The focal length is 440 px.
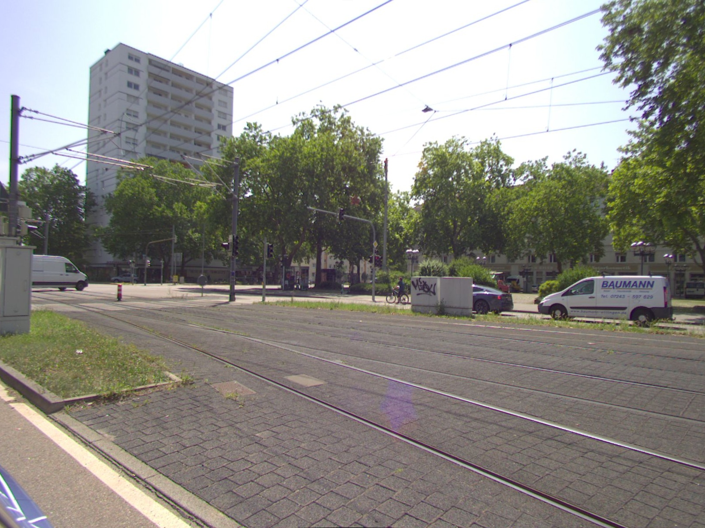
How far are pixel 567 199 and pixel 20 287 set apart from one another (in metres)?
56.8

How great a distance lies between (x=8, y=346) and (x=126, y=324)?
13.6 feet

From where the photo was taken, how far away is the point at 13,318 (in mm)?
8823

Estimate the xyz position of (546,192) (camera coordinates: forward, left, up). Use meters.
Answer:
(51.10, -22.52, 8.01)

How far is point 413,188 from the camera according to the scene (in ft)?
218

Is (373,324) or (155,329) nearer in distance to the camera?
(155,329)

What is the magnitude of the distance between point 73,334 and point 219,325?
3.63 metres

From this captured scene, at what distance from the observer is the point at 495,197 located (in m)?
60.9

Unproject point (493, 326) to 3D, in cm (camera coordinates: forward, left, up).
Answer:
(1350, -432, -185)

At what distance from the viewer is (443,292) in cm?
1637

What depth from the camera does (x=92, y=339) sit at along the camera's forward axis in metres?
8.19

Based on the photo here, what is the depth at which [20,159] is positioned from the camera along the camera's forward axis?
15806mm

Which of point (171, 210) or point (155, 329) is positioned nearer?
point (155, 329)

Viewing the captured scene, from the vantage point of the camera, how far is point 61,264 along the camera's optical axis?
32.2 m

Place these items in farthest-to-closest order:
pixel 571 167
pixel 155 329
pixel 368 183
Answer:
1. pixel 571 167
2. pixel 368 183
3. pixel 155 329

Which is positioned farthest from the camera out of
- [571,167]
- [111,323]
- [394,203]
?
[394,203]

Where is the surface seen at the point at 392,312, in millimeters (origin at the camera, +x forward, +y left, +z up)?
(16664, -1510, -1793)

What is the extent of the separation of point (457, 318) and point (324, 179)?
32369mm

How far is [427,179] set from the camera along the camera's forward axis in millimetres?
67928

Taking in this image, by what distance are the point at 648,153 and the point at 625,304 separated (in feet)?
48.3

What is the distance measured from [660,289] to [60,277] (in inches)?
1438

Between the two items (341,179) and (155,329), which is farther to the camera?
(341,179)

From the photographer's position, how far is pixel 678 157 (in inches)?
1045
